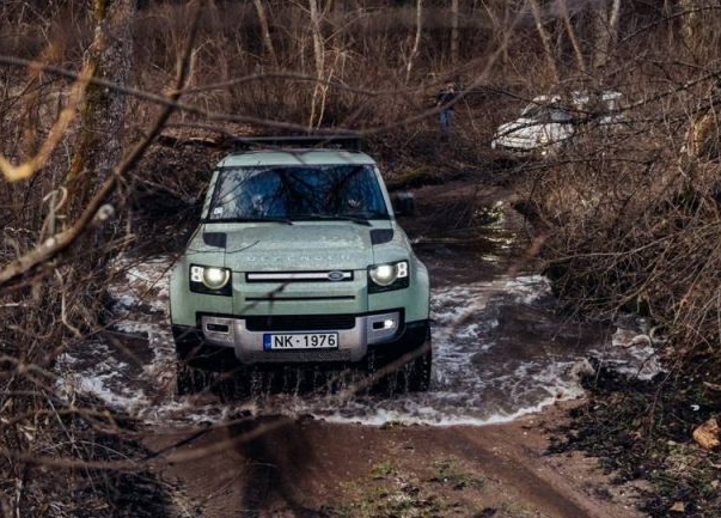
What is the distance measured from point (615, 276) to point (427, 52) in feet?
57.1

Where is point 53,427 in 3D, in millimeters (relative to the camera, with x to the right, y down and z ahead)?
(-1562, 860, 5011)

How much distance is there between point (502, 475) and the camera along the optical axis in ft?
19.8

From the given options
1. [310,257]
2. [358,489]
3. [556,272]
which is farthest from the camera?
[556,272]

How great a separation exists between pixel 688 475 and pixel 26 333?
400cm

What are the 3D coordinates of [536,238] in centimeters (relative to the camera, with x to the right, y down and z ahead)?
(203, -23, 1116)

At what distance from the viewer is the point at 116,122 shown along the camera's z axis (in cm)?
873

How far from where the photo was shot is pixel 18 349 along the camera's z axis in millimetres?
4245

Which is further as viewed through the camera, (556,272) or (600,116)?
(556,272)

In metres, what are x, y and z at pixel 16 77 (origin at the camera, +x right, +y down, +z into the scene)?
(-2.01, -1.06, 5.84)

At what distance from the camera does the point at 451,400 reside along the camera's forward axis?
7463mm

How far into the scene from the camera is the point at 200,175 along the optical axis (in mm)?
16077

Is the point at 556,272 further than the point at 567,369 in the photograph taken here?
Yes

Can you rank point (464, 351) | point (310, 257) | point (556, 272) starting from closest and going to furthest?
point (310, 257) < point (464, 351) < point (556, 272)

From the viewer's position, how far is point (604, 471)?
19.9 feet

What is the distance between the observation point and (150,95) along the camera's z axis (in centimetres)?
238

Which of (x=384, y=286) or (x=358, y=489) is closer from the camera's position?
(x=358, y=489)

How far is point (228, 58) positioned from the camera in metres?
19.2

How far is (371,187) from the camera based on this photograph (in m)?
8.16

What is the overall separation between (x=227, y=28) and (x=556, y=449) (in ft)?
49.3

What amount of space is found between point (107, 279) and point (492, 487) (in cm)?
262

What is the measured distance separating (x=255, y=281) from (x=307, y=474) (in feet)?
4.78

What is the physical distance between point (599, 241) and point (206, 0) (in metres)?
6.61
